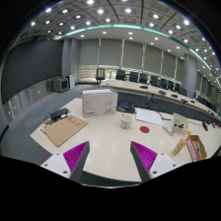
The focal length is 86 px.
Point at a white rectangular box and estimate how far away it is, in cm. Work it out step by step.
Position in the image: (99, 102)
Edges: (82, 102), (117, 102)
Span in pixels = 117 − 82 = 35 px
Physical span ≈ 31.3 cm
Depth = focal length × physical span ÷ span in pixels = 86 × 31.3 ÷ 35 = 76.9 cm
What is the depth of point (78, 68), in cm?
471.1
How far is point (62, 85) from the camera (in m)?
3.509
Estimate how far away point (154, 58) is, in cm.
432.2
